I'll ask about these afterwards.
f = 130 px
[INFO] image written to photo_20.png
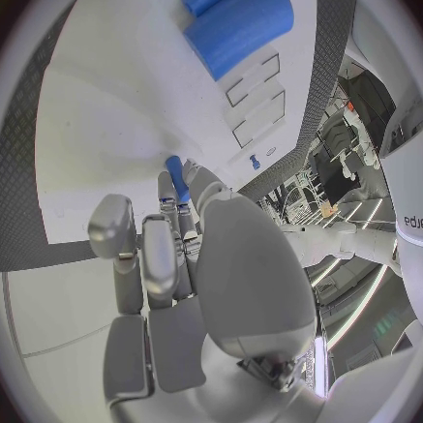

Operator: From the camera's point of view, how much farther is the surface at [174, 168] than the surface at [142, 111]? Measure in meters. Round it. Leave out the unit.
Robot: 0.05
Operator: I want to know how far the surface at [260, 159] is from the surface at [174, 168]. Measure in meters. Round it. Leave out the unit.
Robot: 0.19
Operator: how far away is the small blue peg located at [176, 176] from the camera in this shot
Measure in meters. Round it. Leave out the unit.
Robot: 0.13
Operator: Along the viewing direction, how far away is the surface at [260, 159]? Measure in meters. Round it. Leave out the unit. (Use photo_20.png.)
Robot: 0.25
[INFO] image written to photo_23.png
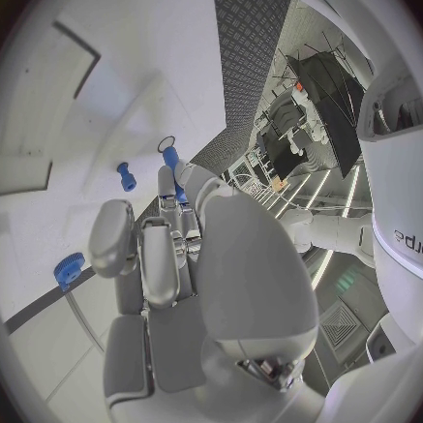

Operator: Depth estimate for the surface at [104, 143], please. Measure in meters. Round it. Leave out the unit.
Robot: 0.07
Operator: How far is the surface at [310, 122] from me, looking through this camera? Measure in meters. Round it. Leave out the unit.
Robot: 1.72
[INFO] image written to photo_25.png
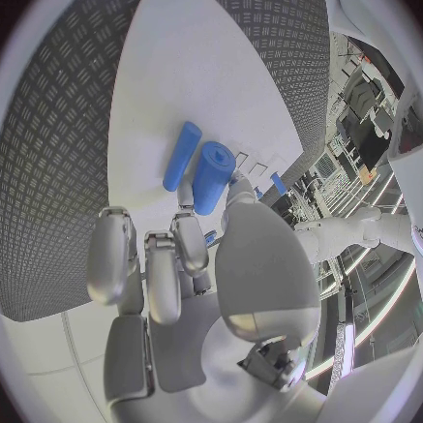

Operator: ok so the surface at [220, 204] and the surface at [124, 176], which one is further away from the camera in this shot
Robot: surface at [220, 204]
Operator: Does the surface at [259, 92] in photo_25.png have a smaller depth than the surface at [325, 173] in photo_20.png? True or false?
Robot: true
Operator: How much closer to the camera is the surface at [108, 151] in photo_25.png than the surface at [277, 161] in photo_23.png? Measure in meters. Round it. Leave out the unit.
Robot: 2.28
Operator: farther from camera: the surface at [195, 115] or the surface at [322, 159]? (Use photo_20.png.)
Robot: surface at [322, 159]
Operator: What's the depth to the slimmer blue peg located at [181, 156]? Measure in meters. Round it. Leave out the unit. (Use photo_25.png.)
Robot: 0.09
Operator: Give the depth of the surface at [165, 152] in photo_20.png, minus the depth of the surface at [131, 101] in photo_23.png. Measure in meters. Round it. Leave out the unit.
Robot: 0.06
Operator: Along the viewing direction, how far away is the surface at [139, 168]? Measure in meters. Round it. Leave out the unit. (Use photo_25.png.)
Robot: 0.09
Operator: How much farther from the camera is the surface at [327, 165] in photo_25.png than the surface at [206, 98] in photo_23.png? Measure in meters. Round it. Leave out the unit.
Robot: 1.82
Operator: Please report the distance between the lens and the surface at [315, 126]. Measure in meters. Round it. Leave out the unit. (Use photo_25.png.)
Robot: 0.21
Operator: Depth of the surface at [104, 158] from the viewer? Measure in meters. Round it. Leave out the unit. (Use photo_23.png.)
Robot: 0.08
